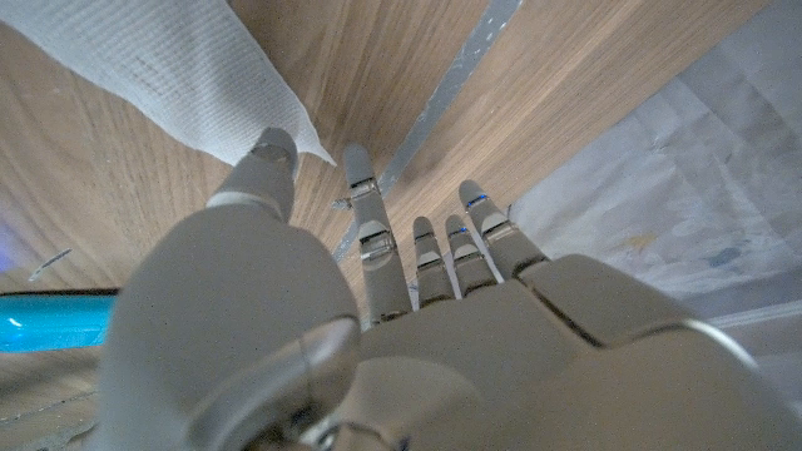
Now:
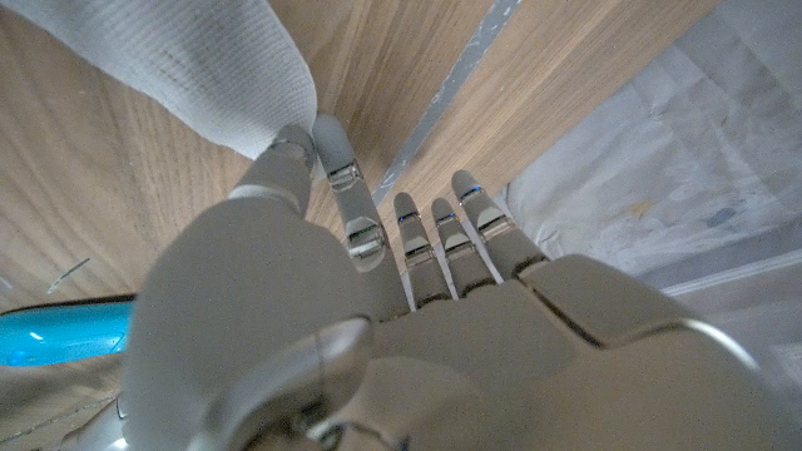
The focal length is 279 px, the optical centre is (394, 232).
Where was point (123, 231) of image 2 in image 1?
[103, 225]
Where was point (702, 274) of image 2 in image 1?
[705, 316]
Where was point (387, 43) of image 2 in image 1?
[365, 60]
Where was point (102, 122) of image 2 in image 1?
[77, 119]
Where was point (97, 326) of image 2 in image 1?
[76, 317]
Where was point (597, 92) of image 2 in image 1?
[597, 120]
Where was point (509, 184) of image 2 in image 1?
[510, 207]
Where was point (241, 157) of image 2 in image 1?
[220, 162]
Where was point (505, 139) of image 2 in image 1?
[501, 162]
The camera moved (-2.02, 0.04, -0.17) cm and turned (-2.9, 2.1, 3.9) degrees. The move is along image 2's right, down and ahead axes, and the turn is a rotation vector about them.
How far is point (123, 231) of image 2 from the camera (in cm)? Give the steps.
Match in image 1: (103, 225)
Lens distortion: small
Corrected for the turn = (103, 225) rotated by (2.9, -2.1, -3.9) degrees = (80, 231)
Parallax in x = 80 - 123 = -43 px
Pixels from centre = 80 - 394 = -314 px
Depth = (focal length * move right - pixels from centre * move ahead) / parallax = (279 * (-2.02) - (-314) * (-0.17)) / (-43) = (-563.58 - 53.38) / (-43) = -616.96 / (-43) = 14.3 cm
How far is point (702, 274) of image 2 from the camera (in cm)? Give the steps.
Match in image 1: (705, 316)
Lens distortion: small
Corrected for the turn = (705, 316) rotated by (2.9, -2.1, -3.9) degrees = (684, 278)
Parallax in x = 684 - 702 = -18 px
Pixels from centre = 684 - 394 = 290 px
Depth = (focal length * move right - pixels from centre * move ahead) / parallax = (279 * (-2.02) - 290 * (-0.17)) / (-18) = (-563.58 - (-49.3)) / (-18) = -514.28 / (-18) = 28.6 cm
